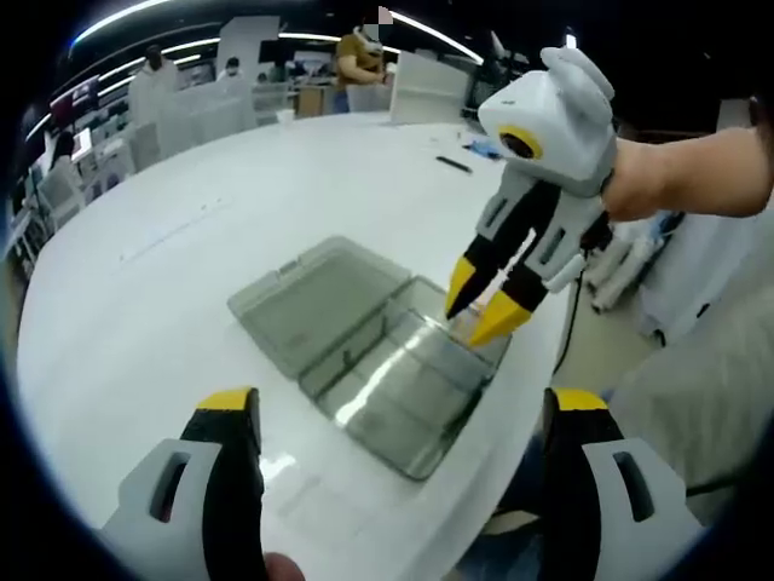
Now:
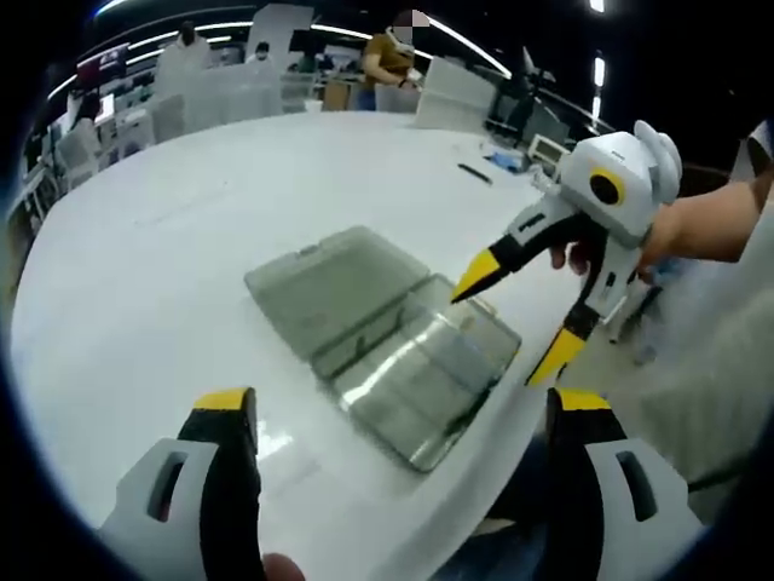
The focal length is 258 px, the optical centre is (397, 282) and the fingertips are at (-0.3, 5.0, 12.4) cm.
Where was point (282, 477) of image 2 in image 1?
[284, 498]
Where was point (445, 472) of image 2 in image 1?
[443, 478]
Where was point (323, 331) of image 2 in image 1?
[308, 348]
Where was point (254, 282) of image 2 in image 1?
[237, 305]
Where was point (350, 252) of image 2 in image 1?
[328, 264]
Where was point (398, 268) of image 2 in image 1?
[377, 274]
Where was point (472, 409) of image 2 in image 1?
[465, 410]
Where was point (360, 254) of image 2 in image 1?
[339, 265]
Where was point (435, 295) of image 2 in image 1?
[418, 298]
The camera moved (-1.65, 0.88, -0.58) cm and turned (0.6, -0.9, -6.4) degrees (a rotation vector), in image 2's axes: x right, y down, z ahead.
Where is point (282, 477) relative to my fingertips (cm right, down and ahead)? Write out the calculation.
In image 1: (284, 498)
Lens distortion: too large to triangulate
Depth ≈ 13.9 cm
Right of the camera ≈ -8.8 cm
Down from the camera ≈ 14.8 cm
Offset = (right, down, depth) - fingertips = (-8.8, 14.8, 13.9) - (-0.3, 5.0, 12.4) = (-8.5, 9.8, 1.5) cm
Between the fingers? no
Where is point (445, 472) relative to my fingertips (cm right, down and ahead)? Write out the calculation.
In image 1: (443, 478)
Lens distortion: too large to triangulate
Depth ≈ 17.1 cm
Right of the camera ≈ 4.0 cm
Down from the camera ≈ 16.1 cm
Offset = (right, down, depth) - fingertips = (4.0, 16.1, 17.1) - (-0.3, 5.0, 12.4) = (4.3, 11.1, 4.7) cm
Between the fingers? no
